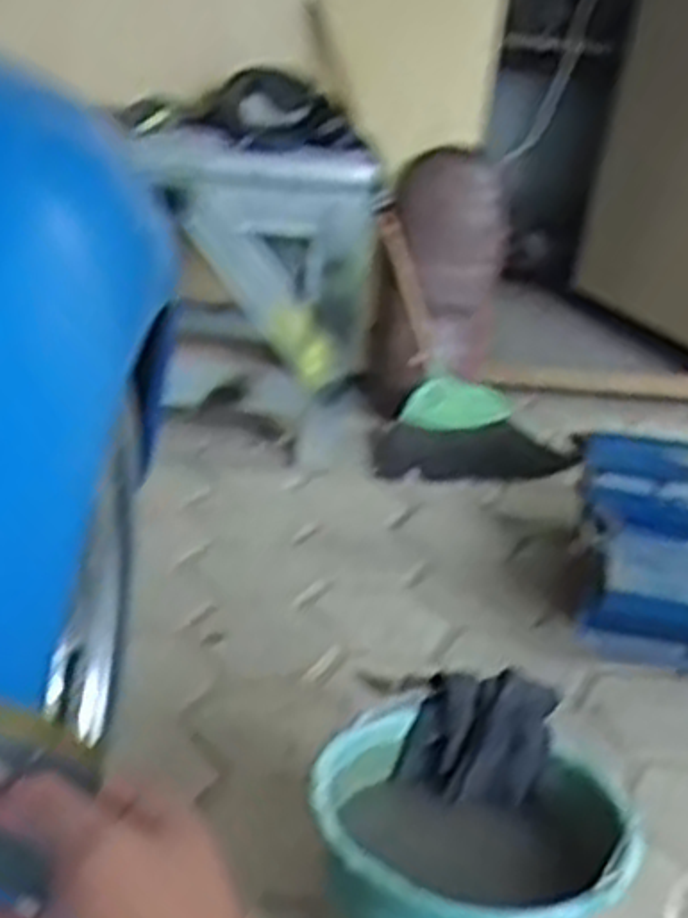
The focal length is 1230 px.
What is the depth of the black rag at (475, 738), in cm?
123.2
